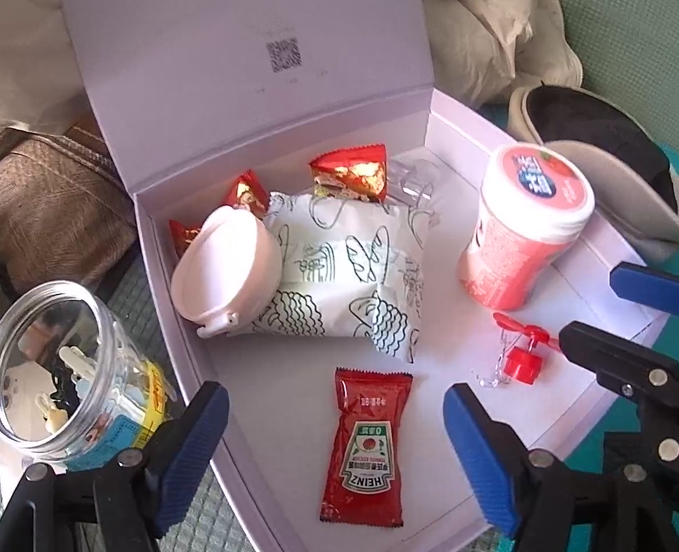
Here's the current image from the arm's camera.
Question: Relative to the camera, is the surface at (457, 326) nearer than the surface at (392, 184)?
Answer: yes

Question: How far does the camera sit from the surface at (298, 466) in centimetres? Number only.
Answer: 15.0

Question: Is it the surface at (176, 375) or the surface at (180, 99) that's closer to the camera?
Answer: surface at (176, 375)

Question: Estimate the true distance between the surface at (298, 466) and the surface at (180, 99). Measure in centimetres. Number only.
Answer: 20.0

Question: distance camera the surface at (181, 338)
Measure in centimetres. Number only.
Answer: 14.2

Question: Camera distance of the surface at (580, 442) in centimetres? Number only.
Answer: 9.7

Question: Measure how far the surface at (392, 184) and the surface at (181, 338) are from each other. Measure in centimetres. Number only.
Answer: 16.3

